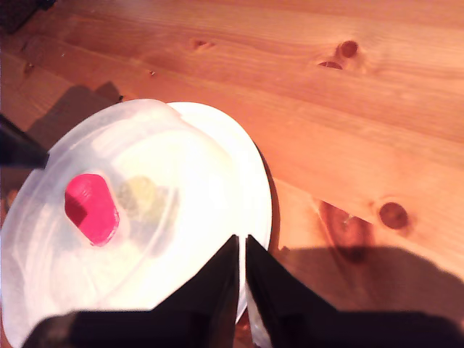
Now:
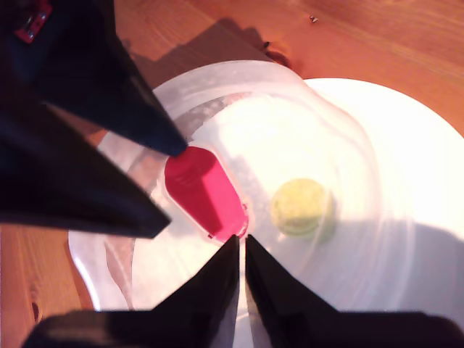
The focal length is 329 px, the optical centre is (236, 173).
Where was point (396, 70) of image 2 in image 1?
[206, 98]
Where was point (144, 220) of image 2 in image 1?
moved
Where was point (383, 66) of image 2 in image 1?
[199, 97]
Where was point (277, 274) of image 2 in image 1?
on the gripper
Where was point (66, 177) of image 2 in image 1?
out of view
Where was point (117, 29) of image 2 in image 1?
[2, 110]
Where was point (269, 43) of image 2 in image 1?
[122, 97]
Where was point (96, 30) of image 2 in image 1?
out of view
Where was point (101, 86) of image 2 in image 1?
out of view
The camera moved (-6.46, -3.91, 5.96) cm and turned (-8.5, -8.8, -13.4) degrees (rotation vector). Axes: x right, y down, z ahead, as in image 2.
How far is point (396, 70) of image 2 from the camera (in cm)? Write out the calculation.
Match in image 1: (206, 98)
Lens distortion: small
Without the rotation = (206, 98) rotated by (8.5, 8.8, 13.4) degrees = (281, 45)
Parallax in x = 281 - 396 = -115 px
Pixels from centre = 281 - 236 = 45 px
Depth = (focal length * move right - pixels from centre * move ahead) / parallax = (329 * (-6.46) - 45 * 5.96) / (-115) = (-2125.34 - 268.2) / (-115) = -2393.54 / (-115) = 20.8 cm
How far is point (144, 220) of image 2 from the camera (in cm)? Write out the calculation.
Match in image 1: it moved, so can't triangulate
Depth ~ 10.6 cm
